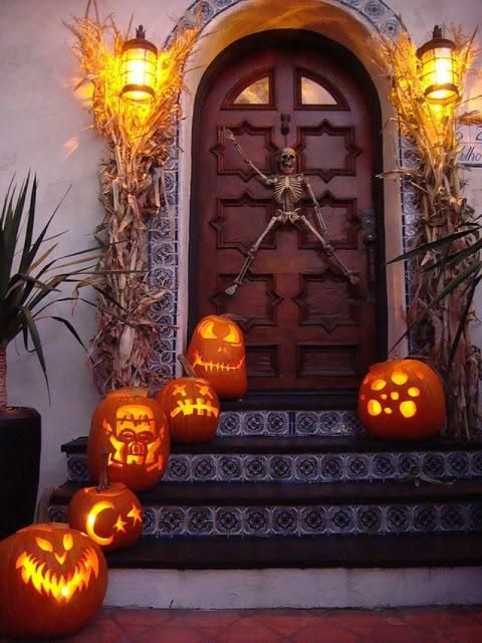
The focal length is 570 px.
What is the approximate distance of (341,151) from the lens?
12.5ft

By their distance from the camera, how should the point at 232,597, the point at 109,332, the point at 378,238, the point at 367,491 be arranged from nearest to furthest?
the point at 232,597 → the point at 367,491 → the point at 109,332 → the point at 378,238

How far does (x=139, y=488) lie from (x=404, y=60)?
9.21 ft

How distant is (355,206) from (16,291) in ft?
7.34

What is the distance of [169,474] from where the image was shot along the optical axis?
2.62 meters

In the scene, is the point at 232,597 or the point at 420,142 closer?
the point at 232,597

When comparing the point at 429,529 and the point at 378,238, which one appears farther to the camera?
the point at 378,238

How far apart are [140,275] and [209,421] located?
3.15 feet

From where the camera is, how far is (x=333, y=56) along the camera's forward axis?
12.8ft

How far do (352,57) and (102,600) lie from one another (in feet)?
11.6

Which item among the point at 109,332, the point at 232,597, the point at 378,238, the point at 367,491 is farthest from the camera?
the point at 378,238

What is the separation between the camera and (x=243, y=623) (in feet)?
6.21

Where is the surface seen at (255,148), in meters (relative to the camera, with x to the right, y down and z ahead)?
(0.10, -1.15, 3.79)

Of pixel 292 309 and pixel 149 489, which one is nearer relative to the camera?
pixel 149 489

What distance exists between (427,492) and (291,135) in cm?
246

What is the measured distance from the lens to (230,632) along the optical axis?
1825 millimetres

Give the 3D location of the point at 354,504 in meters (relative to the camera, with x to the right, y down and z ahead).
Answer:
(0.46, 0.74, 2.31)

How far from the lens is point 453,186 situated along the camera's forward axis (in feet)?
10.3

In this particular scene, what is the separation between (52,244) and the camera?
11.1 feet

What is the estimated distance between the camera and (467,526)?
2.35m

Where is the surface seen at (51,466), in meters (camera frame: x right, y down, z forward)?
(-1.08, 0.83, 3.25)

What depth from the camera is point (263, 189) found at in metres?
3.74

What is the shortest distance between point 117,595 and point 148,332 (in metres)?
1.45
